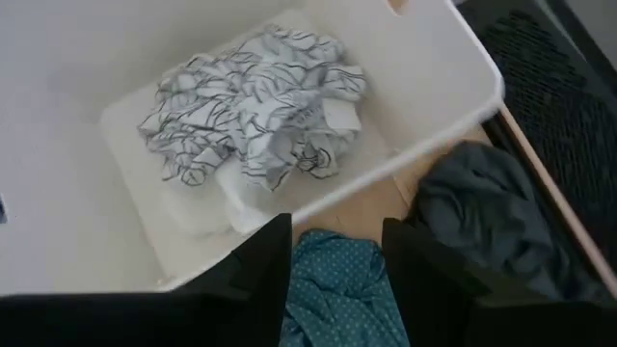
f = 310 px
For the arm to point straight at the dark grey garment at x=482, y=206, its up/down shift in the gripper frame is 9.9 cm down.
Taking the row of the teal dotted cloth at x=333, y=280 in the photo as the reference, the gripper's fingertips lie above it.
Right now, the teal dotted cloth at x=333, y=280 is 27.8 cm from the gripper tips.
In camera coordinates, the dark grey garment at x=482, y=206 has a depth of 34.7 cm.
